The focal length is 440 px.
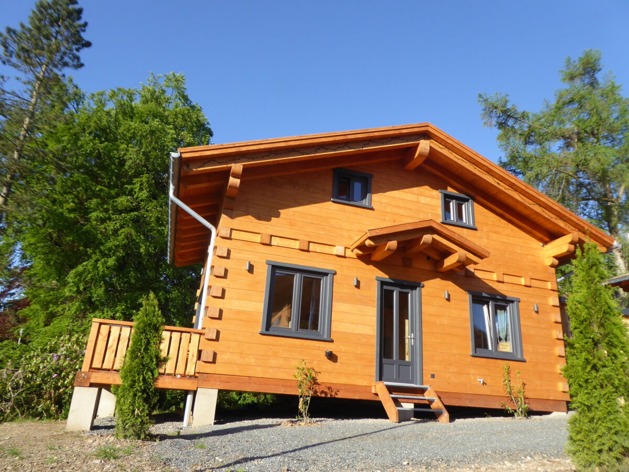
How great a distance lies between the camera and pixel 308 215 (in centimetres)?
952

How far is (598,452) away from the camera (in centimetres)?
467

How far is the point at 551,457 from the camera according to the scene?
5348 millimetres

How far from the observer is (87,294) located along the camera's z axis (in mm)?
16719

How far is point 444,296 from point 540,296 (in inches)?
113

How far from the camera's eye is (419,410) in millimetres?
8523

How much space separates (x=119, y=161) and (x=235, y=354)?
48.2ft

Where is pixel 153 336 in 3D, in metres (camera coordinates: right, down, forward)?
(-2.24, 1.40, 6.11)

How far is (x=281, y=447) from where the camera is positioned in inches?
215

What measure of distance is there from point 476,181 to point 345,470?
8.74 metres

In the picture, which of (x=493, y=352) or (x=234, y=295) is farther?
(x=493, y=352)

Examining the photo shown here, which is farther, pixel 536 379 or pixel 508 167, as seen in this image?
pixel 508 167

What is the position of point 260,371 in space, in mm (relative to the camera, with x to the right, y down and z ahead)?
(-999, 2509, 8141)

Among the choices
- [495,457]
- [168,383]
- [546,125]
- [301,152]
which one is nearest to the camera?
[495,457]

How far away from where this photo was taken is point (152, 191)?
63.4 ft

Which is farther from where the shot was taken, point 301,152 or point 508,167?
point 508,167

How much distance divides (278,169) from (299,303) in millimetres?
2934

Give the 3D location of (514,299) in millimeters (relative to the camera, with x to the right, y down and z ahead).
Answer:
(4841, 1542, 10602)

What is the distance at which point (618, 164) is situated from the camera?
20.2 meters

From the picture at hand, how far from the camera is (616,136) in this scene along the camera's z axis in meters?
21.2

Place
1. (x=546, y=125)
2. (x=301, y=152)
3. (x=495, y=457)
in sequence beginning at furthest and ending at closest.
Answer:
(x=546, y=125) > (x=301, y=152) > (x=495, y=457)

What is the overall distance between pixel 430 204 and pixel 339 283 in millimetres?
3438

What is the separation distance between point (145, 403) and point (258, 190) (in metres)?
4.80
